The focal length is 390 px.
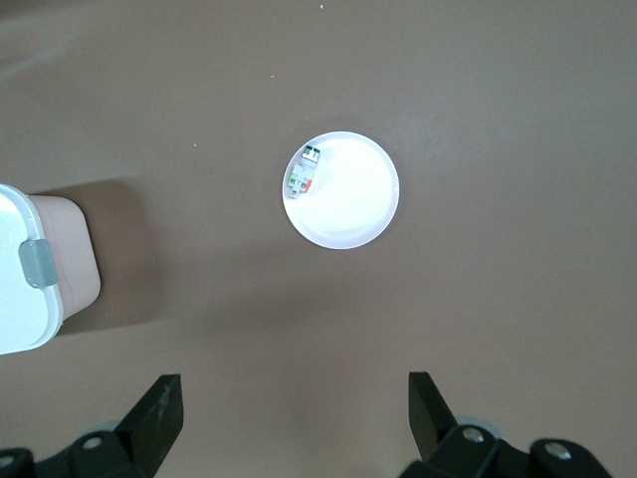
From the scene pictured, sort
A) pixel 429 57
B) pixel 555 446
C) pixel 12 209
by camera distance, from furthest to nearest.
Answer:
pixel 429 57
pixel 12 209
pixel 555 446

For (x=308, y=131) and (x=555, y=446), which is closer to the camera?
(x=555, y=446)

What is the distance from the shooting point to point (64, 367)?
71.3cm

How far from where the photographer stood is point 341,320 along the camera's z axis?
0.66 m

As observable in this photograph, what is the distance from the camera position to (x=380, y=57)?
591mm

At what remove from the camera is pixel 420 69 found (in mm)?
588

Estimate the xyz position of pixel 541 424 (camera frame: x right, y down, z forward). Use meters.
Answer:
(0.377, 0.314, 0.651)

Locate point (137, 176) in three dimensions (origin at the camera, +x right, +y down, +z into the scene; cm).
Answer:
(-31.0, -10.8, 64.9)

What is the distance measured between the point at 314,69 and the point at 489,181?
1.072 feet

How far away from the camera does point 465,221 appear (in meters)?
0.61

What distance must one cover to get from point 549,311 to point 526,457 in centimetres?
61.4

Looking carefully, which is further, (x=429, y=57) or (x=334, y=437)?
(x=334, y=437)

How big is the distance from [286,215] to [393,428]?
0.42m

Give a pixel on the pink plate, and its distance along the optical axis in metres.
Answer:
(353, 209), 0.623 metres

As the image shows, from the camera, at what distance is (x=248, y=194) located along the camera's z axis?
638mm

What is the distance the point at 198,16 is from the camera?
1.983 feet

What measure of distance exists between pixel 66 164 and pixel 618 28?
2.937 ft

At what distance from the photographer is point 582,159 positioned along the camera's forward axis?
0.59m
